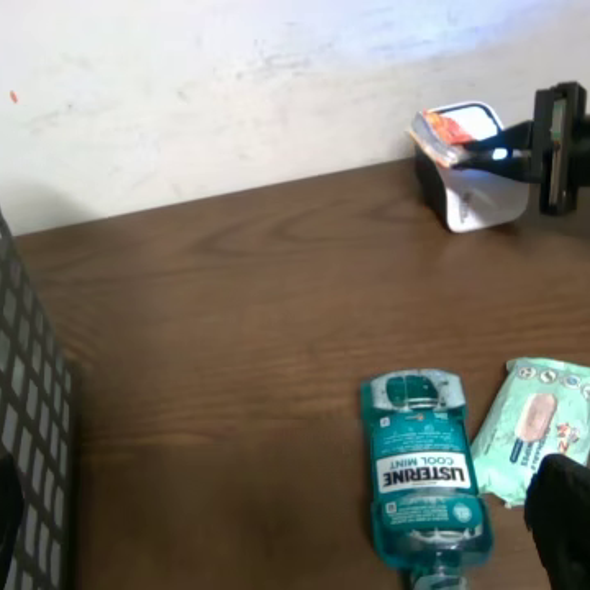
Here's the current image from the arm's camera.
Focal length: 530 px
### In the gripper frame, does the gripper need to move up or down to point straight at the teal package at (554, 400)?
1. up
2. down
2. down

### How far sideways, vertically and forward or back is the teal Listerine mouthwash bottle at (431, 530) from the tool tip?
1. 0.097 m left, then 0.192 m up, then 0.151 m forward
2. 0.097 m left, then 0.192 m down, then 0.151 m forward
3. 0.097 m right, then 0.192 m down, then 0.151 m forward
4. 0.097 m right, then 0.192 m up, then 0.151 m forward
3. 0.097 m right, then 0.192 m down, then 0.151 m forward

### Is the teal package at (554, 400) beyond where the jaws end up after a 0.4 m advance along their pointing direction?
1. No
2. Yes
1. No

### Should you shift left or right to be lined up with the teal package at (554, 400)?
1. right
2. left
1. right

